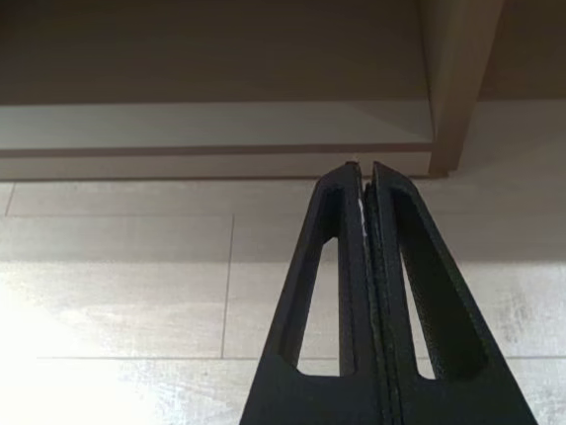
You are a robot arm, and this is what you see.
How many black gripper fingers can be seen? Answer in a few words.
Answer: Two fingers
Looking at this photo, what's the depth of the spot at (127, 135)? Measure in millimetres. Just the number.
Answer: 834
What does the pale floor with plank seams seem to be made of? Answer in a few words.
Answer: Wood or wood-look laminate
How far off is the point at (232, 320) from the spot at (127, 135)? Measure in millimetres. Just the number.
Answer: 274
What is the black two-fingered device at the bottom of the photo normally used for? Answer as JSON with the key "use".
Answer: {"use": "gripping and picking up objects"}
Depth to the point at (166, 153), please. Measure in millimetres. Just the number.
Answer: 831
